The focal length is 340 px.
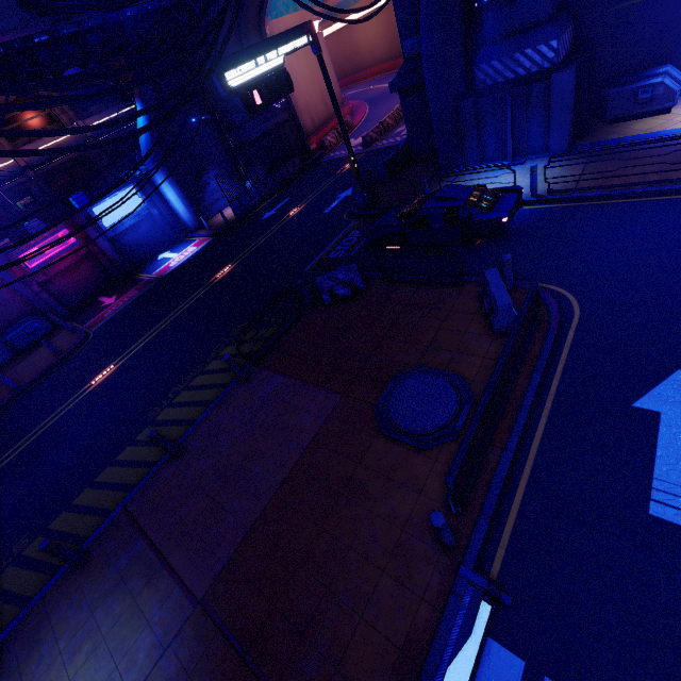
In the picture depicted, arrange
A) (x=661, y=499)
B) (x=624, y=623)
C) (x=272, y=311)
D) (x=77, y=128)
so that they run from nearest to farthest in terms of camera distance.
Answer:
(x=624, y=623) < (x=661, y=499) < (x=77, y=128) < (x=272, y=311)

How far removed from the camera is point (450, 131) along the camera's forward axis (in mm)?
15078

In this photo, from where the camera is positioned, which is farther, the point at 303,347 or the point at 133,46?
the point at 133,46

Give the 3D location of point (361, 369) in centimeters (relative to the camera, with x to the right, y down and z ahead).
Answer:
(55, 78, 905)

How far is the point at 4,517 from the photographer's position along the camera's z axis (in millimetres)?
10398

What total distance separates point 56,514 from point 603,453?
44.1 ft

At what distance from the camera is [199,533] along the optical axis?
7.33 metres

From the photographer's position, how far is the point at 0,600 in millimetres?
8234

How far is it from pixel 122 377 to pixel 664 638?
53.9 feet

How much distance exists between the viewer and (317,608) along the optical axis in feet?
18.2

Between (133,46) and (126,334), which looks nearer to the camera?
(126,334)

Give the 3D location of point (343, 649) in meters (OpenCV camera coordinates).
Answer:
(0.04, 4.59, 5.06)

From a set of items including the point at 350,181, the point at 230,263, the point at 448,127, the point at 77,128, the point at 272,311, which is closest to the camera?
the point at 77,128

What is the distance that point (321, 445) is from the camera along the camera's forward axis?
7.80 meters

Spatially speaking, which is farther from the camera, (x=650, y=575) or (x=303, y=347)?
(x=303, y=347)

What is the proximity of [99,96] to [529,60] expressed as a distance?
1423 cm

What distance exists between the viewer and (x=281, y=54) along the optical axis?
1217 cm

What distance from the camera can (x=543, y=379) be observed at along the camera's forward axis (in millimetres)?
7176

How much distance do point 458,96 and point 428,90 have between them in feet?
4.36

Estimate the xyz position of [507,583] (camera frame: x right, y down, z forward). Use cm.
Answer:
(248, 361, 506)

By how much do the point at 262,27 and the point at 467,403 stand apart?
98.9 ft

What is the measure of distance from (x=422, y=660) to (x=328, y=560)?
77.5 inches

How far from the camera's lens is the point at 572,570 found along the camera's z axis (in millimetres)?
4898
